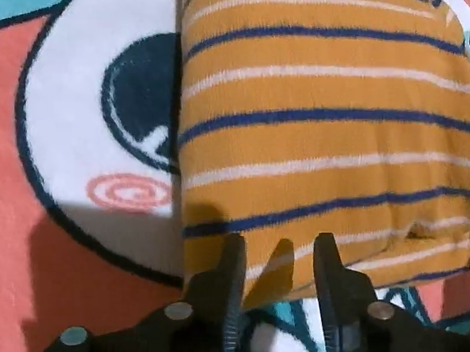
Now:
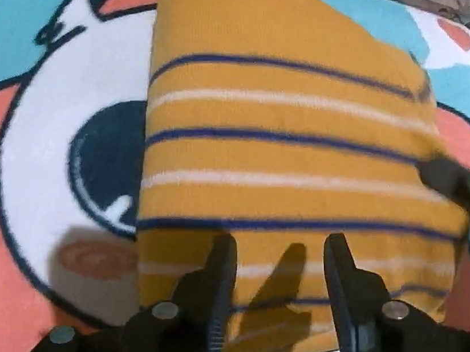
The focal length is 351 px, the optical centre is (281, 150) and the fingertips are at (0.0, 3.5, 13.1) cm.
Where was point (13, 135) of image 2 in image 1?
[41, 65]
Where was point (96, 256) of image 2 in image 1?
[130, 189]
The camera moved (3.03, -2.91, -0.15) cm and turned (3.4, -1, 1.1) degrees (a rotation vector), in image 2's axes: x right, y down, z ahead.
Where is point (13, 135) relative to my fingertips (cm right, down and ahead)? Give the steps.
Match in image 1: (41, 65)
Lens distortion: too large to triangulate
Estimated depth ≈ 17.9 cm
Right of the camera ≈ -17.3 cm
Down from the camera ≈ -1.0 cm
Offset = (right, down, depth) - fingertips = (-17.3, -1.0, 17.9) - (0.0, 3.5, 13.1) = (-17.3, -4.5, 4.8) cm
Between the fingers? no
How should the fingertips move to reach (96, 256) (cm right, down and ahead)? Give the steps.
Match in image 1: (130, 189)
Lens distortion: too large to triangulate
Estimated depth ≈ 18.0 cm
Right of the camera ≈ -10.9 cm
Down from the camera ≈ 6.3 cm
Offset = (right, down, depth) - fingertips = (-10.9, 6.3, 18.0) - (0.0, 3.5, 13.1) = (-10.9, 2.8, 4.9) cm
Between the fingers? no
